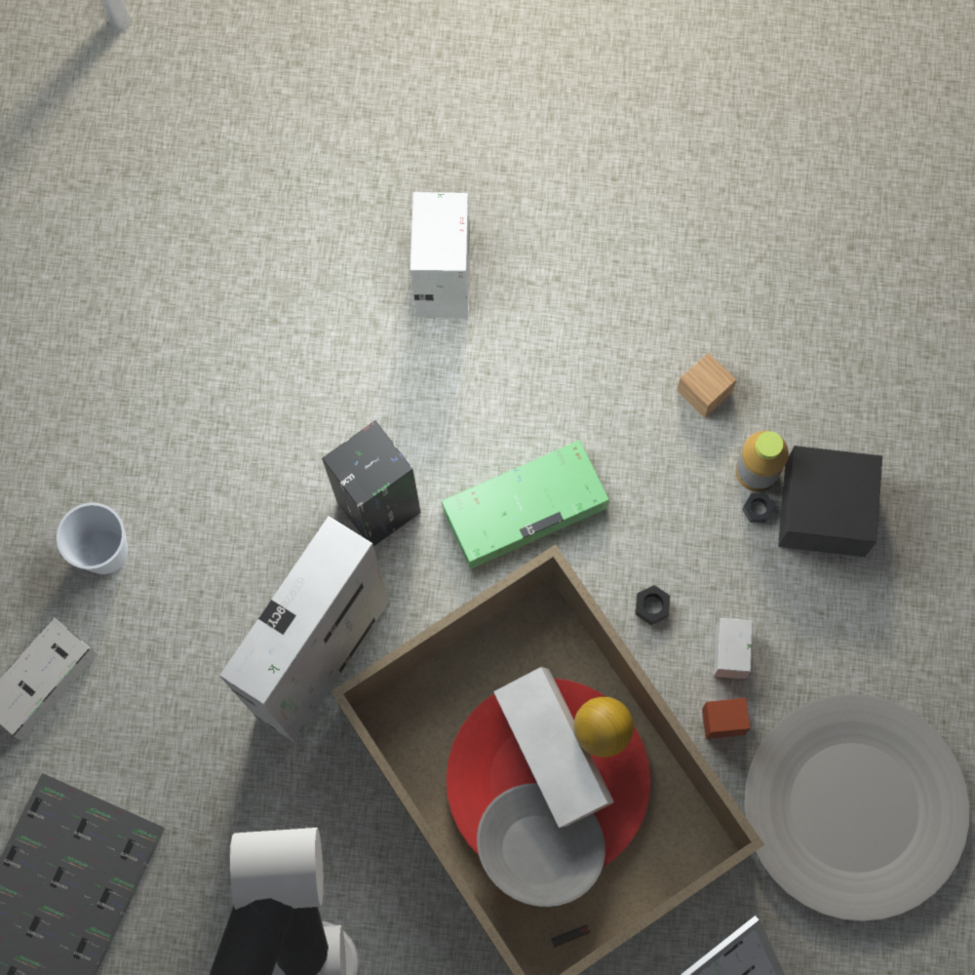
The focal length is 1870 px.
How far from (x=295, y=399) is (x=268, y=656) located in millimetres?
469

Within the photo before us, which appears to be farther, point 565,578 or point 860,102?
point 860,102

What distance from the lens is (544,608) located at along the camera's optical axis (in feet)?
7.21

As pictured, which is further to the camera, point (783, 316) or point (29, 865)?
point (783, 316)

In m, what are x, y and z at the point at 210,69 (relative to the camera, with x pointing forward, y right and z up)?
(2.395, -0.356, 0.536)

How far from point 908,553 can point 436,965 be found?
2.398 ft

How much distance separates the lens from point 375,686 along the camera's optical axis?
7.008 ft

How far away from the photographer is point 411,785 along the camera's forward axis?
2146mm

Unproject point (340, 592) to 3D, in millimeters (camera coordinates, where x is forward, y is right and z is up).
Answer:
(1921, -151, -108)

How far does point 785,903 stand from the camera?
2.11 metres

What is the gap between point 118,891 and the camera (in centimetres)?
210.1

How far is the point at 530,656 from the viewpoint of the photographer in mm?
2184

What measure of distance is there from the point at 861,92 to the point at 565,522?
0.69m

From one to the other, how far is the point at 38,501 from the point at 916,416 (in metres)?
1.06

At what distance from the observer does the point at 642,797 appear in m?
2.12

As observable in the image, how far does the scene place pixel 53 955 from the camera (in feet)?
6.84

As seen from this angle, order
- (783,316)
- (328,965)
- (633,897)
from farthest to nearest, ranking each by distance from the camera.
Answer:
1. (783,316)
2. (633,897)
3. (328,965)
